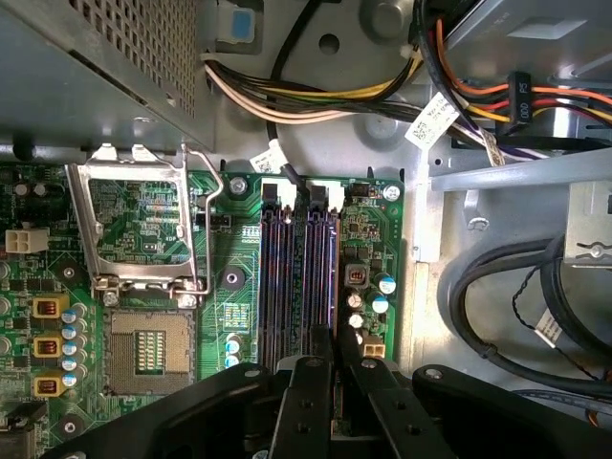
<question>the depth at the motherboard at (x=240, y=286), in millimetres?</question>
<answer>approx. 178 millimetres</answer>
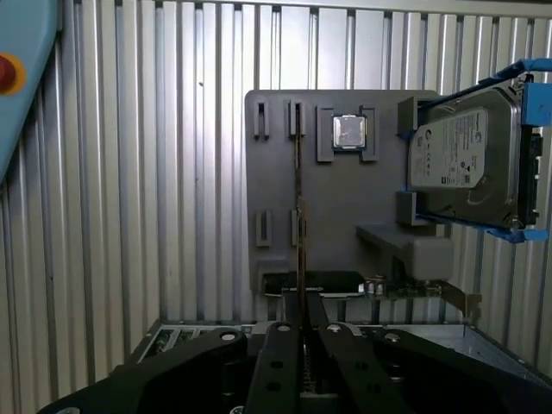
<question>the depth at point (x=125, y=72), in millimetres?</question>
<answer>approx. 344 millimetres</answer>
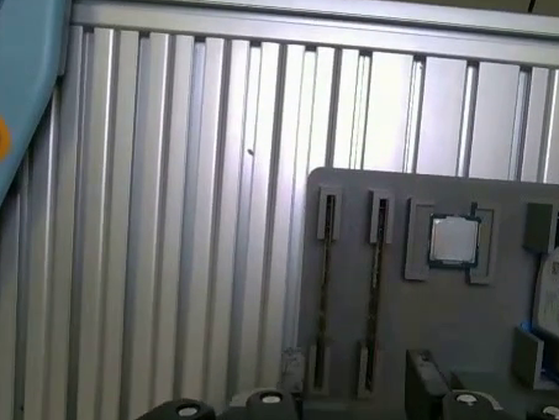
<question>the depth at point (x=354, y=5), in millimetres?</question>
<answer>approx. 348 millimetres</answer>
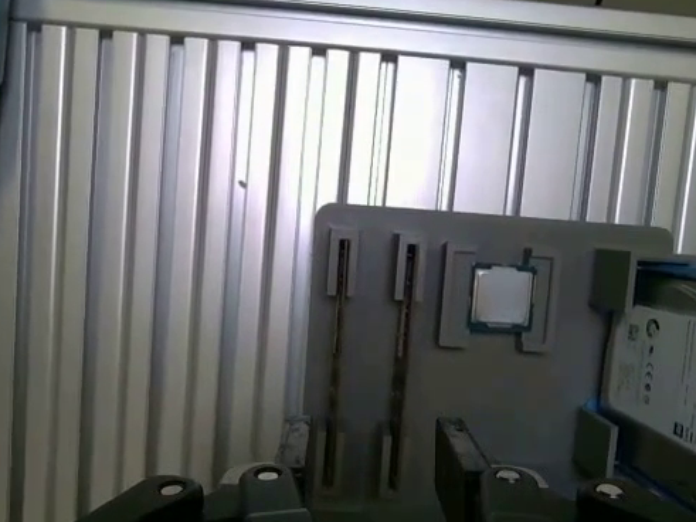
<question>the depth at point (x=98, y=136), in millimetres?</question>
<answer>approx. 315 millimetres</answer>
